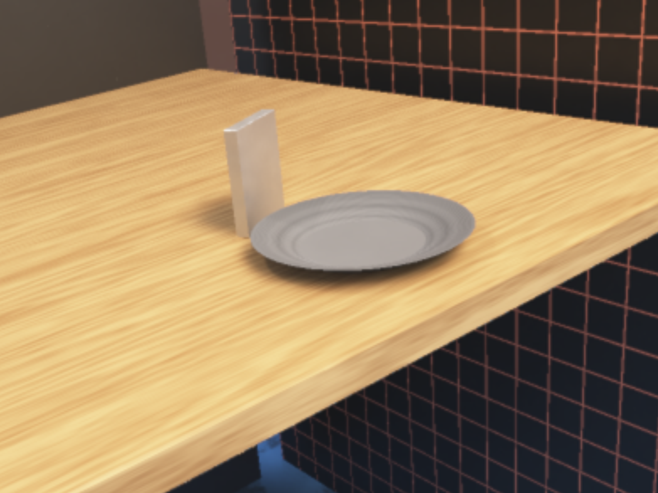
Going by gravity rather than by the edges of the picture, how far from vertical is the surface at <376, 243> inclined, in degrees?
about 90 degrees

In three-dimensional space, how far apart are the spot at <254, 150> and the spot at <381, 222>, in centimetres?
about 12 cm

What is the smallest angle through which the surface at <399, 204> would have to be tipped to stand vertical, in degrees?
about 70 degrees

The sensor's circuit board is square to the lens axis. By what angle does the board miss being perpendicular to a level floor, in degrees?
about 21 degrees

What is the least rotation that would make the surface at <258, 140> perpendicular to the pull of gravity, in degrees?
about 90 degrees

